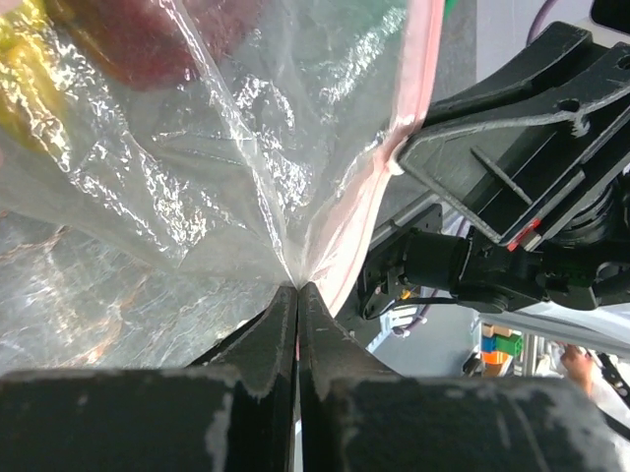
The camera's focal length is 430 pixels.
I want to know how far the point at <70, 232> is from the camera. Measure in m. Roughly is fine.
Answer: ~0.21 m
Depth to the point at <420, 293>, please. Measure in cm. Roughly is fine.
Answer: ~55 cm
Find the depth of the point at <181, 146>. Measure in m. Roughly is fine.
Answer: ~0.24 m
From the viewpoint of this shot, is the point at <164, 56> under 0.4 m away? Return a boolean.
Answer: true
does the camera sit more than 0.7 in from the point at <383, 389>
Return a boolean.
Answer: true
